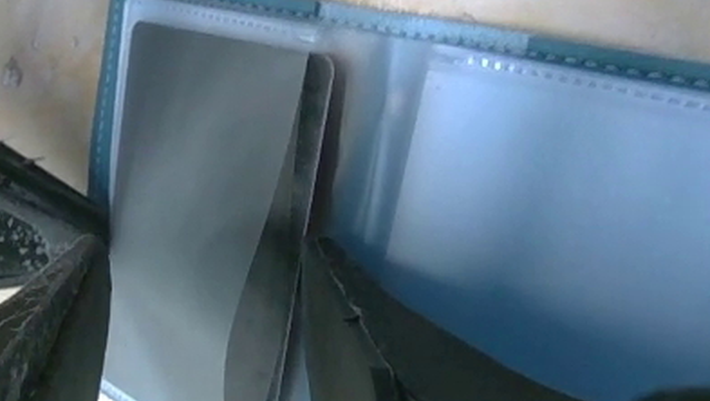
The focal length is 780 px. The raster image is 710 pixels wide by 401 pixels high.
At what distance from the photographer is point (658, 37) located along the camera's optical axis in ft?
0.407

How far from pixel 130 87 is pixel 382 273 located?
72 mm

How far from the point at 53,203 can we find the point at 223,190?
4.1 cm

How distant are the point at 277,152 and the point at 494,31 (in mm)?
47

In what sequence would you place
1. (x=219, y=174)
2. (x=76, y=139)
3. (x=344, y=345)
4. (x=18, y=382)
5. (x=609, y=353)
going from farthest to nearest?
1. (x=76, y=139)
2. (x=219, y=174)
3. (x=609, y=353)
4. (x=344, y=345)
5. (x=18, y=382)

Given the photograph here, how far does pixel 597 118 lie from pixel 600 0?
1.8 cm

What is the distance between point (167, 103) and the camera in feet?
0.550

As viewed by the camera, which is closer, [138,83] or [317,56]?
[317,56]

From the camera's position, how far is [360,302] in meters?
0.109

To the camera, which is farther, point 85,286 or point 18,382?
point 85,286

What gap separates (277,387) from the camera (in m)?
0.160

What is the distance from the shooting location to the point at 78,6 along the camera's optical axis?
0.623 ft

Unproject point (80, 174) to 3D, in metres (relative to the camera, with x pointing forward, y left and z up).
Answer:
(0.194, 0.071, 0.007)

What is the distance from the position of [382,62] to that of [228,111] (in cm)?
3.4

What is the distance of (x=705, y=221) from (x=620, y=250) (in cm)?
1.3

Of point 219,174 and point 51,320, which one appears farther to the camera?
point 219,174

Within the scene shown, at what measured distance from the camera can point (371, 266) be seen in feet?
0.494

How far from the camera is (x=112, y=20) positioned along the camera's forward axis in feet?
0.592

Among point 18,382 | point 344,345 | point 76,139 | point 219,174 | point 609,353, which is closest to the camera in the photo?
point 18,382

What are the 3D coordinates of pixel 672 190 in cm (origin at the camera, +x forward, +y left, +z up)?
(12.5, -4.6, 0.2)

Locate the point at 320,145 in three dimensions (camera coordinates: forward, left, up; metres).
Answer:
(0.151, 0.007, 0.011)

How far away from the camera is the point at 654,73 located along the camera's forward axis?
12.4cm

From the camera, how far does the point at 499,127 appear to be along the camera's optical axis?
0.137m
